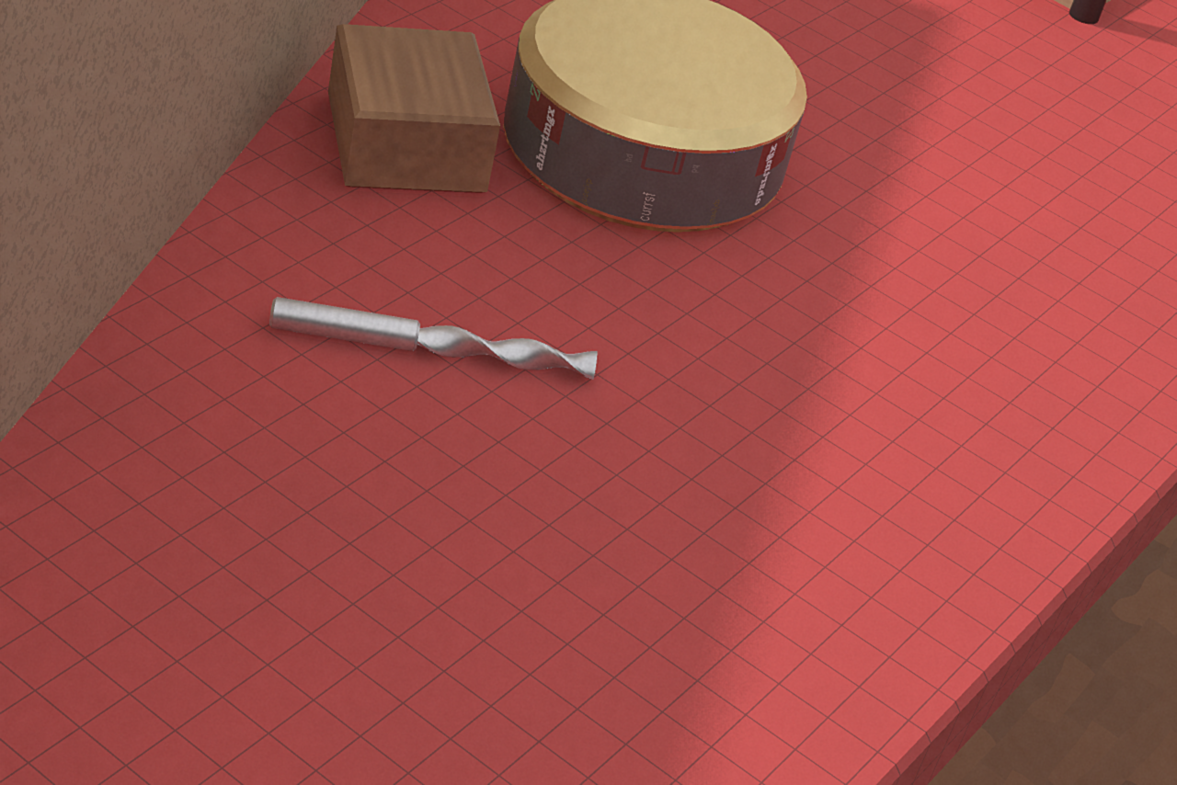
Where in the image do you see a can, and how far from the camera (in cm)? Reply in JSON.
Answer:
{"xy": [654, 110], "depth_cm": 59.7}

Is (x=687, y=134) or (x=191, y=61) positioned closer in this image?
(x=191, y=61)

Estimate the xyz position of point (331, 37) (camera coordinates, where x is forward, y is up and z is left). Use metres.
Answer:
(0.656, 0.108, 0.078)

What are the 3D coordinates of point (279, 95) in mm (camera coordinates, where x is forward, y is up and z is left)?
(623, 86, 89)

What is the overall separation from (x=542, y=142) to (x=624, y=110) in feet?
0.09

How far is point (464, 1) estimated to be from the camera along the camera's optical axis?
0.69 metres

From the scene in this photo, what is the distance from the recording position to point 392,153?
0.60m

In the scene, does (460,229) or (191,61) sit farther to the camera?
(460,229)

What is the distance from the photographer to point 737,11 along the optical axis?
0.72 metres

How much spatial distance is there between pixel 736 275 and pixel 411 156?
0.10 m

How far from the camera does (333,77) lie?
0.62 meters

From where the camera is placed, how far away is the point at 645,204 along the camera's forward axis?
604 millimetres

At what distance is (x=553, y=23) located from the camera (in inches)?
24.53

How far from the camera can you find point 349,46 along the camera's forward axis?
611 mm

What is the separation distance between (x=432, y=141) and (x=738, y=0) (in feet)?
0.57

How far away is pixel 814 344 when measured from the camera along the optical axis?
0.59 metres

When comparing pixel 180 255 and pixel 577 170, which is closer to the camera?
pixel 180 255

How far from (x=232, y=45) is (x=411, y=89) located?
0.182 feet
